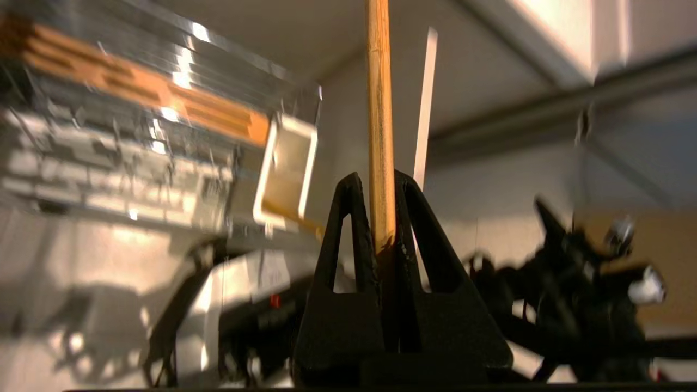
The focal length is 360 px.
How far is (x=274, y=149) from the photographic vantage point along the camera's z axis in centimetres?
55.3

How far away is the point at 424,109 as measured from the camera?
0.435 meters

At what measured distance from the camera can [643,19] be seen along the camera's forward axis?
53.4 cm

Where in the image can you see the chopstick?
(380, 109)

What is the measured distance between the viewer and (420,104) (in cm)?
43.4

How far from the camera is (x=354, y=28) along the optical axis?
0.552m

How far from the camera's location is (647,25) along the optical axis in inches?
20.81

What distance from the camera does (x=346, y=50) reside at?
0.605 m
